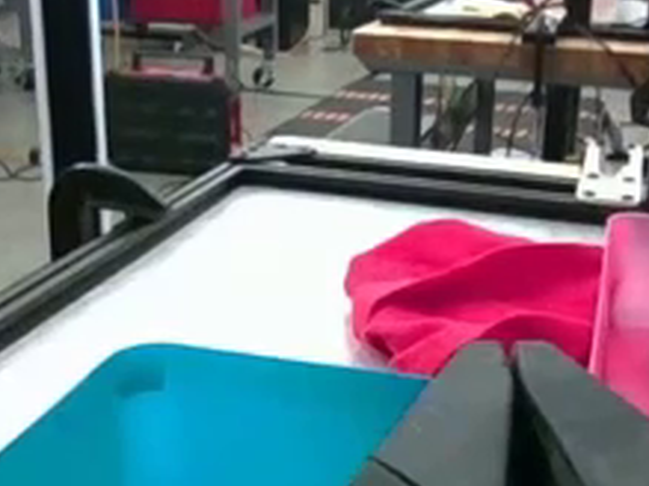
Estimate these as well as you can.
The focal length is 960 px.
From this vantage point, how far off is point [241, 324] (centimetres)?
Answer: The depth is 57.4 cm.
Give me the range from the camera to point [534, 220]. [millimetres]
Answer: The camera is 749 mm from point [534, 220].
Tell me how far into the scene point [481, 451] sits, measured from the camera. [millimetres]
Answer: Its depth is about 76 mm.
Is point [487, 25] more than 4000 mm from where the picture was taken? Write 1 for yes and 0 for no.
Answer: 0
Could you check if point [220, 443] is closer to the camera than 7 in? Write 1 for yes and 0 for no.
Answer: 0
